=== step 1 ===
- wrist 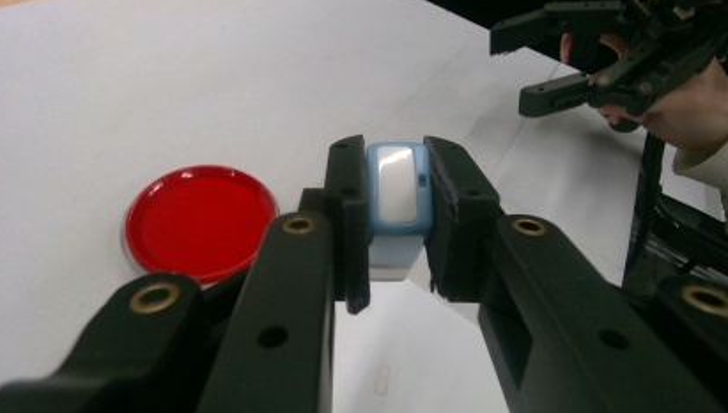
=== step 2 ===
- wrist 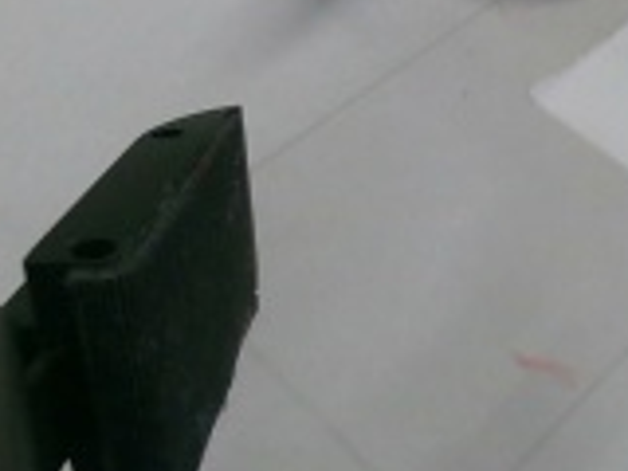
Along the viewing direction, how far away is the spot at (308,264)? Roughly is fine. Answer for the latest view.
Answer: 0.19 meters
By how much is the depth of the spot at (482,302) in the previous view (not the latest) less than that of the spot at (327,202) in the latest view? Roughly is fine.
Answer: 0.11 meters
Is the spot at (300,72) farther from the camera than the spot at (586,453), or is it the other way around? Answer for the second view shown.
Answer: the spot at (300,72)
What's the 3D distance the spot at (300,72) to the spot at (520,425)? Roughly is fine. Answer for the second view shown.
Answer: 0.11 meters
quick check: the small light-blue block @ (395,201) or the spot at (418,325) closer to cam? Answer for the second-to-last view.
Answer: the small light-blue block @ (395,201)
